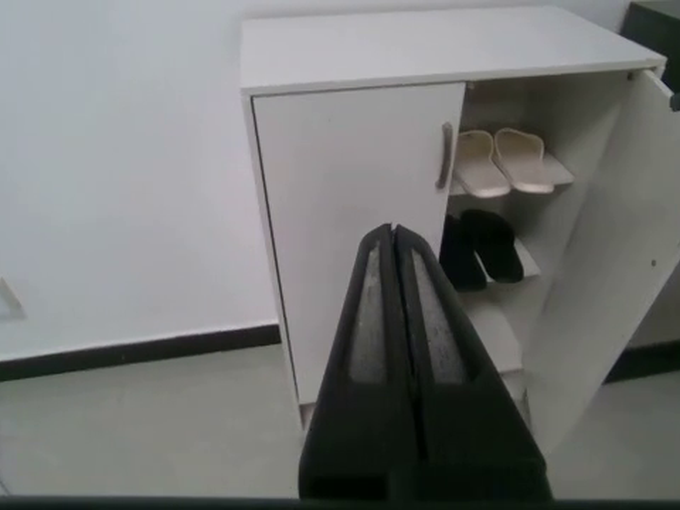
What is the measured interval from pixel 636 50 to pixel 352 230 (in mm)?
456

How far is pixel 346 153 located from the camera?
23.60 inches

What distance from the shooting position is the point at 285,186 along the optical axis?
0.611m

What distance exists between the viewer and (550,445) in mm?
994

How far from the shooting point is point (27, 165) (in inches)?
34.25

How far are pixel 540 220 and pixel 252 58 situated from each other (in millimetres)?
648

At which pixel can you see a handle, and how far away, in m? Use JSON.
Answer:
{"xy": [446, 155], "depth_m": 0.623}

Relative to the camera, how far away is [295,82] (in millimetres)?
524

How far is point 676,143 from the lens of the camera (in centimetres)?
58.0

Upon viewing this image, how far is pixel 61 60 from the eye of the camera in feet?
2.521

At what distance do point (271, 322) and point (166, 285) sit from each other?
282 millimetres

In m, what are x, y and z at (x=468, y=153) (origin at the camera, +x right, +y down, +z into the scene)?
(0.226, -0.178, 0.815)

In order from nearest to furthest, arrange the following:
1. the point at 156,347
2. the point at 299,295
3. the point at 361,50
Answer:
the point at 361,50 < the point at 299,295 < the point at 156,347

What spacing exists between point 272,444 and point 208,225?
1.725 ft

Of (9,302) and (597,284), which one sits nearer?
(597,284)

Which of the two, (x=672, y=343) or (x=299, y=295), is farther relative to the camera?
(x=672, y=343)

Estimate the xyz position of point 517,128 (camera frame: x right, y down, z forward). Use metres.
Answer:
(0.376, -0.268, 0.972)

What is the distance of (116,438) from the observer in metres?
1.108
